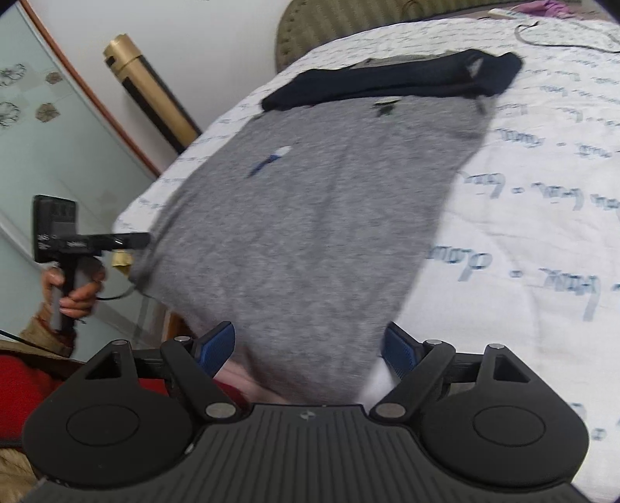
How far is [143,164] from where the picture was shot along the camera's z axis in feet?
3.873

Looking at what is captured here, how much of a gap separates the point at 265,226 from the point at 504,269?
19.8 centimetres

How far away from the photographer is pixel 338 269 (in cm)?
19.0

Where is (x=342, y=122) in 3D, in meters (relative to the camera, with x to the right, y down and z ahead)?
(0.043, -0.170, 0.330)

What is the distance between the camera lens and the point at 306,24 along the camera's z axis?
871 mm

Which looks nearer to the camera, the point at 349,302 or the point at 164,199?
the point at 349,302

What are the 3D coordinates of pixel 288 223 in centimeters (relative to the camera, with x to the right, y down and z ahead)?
(-1.6, -3.0, 24.5)

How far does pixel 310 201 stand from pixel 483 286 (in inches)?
6.36

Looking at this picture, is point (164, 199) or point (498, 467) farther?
point (164, 199)

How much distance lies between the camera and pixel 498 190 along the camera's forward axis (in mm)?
168

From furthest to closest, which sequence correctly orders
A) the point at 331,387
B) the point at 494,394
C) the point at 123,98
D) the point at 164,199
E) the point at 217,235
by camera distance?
the point at 123,98
the point at 164,199
the point at 217,235
the point at 331,387
the point at 494,394

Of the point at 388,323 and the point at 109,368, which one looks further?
the point at 388,323

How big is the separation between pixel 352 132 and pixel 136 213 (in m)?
0.435

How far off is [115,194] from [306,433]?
120.0 cm

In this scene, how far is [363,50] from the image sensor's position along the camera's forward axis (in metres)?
0.582

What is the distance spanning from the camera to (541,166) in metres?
0.160

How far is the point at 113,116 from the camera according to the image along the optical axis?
3.288 feet

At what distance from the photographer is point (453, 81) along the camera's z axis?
272 mm

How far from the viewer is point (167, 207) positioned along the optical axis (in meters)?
0.429

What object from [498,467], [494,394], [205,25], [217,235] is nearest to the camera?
[498,467]

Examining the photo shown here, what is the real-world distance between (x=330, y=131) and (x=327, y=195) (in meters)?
0.129

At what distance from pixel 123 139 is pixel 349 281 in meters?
1.389

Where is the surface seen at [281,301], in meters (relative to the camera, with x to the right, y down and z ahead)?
(-0.018, 0.029, 0.197)
